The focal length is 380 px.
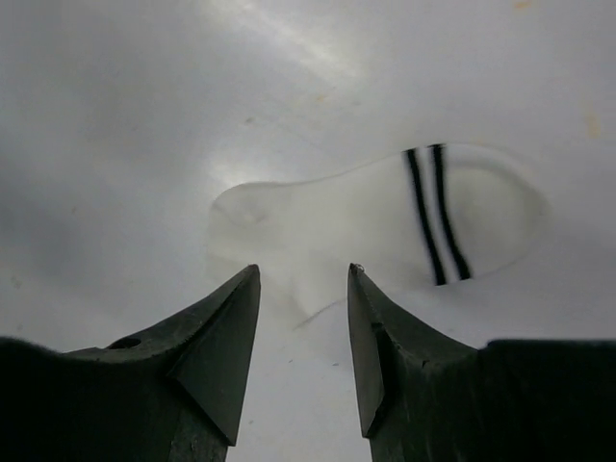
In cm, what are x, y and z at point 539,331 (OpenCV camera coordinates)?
(13.4, 6.1, 22.4)

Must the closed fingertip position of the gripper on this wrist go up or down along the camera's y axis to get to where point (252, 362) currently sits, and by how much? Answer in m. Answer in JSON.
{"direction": "down", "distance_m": 0.075}

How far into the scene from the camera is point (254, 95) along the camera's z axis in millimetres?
218

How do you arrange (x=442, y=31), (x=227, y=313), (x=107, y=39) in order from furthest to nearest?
(x=107, y=39) → (x=442, y=31) → (x=227, y=313)

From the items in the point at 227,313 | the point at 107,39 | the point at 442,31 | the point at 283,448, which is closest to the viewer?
the point at 227,313

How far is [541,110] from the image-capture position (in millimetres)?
194

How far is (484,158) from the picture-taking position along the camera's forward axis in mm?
205

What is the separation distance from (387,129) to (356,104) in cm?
2.2

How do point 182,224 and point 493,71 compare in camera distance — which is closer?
point 493,71

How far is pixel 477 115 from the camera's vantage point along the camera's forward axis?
200mm

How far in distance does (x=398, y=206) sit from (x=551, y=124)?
0.292ft

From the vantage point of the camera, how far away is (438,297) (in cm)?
22.9

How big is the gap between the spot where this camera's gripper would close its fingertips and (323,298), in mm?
98

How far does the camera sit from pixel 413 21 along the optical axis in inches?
7.65

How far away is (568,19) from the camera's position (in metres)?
0.182

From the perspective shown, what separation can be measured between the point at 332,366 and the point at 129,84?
0.725 feet

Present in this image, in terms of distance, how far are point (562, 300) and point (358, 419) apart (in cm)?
15.1

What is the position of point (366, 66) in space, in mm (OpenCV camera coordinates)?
(27, -88, 204)

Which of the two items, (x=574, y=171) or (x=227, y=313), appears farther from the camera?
(x=574, y=171)

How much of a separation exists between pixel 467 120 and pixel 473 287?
9.6 cm

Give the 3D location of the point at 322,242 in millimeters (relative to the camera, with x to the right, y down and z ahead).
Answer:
(4, 8, 233)

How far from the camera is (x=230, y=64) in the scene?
216 mm

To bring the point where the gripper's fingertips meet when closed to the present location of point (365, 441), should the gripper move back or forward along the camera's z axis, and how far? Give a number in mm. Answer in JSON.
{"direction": "back", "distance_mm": 55}

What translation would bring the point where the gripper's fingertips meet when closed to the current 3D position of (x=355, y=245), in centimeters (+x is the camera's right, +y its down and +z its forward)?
(3.0, -0.8, 8.1)

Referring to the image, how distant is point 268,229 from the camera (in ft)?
0.778

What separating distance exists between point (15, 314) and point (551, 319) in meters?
0.379

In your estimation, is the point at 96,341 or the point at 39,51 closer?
the point at 39,51
